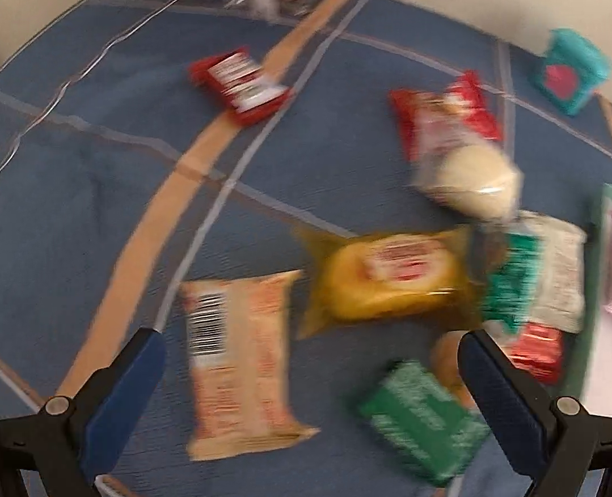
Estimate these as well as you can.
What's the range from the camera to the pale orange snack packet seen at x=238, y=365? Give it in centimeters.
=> Approximately 15.8 cm.
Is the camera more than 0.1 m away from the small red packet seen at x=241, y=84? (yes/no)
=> Yes.
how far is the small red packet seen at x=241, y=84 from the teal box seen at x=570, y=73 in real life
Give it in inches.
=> Approximately 14.5 in.
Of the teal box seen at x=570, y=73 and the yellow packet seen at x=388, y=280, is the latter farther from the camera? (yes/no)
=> No.
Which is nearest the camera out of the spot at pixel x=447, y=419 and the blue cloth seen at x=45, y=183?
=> The spot at pixel x=447, y=419.
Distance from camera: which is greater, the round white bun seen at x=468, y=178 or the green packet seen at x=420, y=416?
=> The round white bun.
